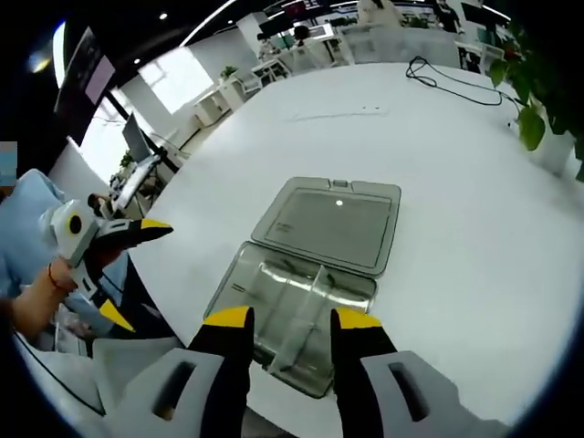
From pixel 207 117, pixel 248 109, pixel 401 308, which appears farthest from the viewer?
pixel 207 117

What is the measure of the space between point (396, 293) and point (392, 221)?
0.076 meters

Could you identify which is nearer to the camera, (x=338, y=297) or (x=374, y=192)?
(x=338, y=297)

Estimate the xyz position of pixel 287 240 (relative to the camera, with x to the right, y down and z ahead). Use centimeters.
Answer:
(-0.6, 2.1, 22.7)

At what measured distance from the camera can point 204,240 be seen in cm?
34.1

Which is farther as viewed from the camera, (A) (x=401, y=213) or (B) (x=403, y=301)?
(A) (x=401, y=213)

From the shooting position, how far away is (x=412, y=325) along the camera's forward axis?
143 mm

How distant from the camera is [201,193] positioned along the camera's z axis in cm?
45.4

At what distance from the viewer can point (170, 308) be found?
280mm

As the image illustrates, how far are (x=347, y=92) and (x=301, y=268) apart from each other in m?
0.550

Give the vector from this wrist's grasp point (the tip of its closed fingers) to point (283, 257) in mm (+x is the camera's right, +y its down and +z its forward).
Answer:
(-15, -23, 90)

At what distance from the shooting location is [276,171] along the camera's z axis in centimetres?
36.9

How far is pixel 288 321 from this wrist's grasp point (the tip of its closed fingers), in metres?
0.088

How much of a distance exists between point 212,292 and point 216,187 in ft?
0.866

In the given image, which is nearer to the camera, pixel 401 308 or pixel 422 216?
pixel 401 308

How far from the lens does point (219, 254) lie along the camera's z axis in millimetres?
303

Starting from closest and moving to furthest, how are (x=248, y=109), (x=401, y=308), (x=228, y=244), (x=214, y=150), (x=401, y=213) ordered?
(x=401, y=308) < (x=401, y=213) < (x=228, y=244) < (x=214, y=150) < (x=248, y=109)

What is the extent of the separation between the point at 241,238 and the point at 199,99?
215.72 inches

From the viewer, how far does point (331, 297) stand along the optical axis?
0.196m

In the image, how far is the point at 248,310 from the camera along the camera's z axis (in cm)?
9.0

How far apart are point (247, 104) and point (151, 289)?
0.906 meters

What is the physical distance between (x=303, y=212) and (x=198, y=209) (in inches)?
11.43

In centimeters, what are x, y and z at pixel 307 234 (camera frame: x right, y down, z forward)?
(1.6, 1.4, 22.4)

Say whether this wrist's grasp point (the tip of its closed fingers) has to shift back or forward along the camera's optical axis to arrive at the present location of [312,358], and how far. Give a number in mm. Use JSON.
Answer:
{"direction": "forward", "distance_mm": 38}

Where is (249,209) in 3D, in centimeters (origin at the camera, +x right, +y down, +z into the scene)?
(-7.6, -2.4, 33.4)

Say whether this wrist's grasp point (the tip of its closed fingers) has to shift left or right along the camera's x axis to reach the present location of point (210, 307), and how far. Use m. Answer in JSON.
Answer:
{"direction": "left", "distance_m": 0.100}

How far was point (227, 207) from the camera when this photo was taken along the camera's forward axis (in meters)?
0.366
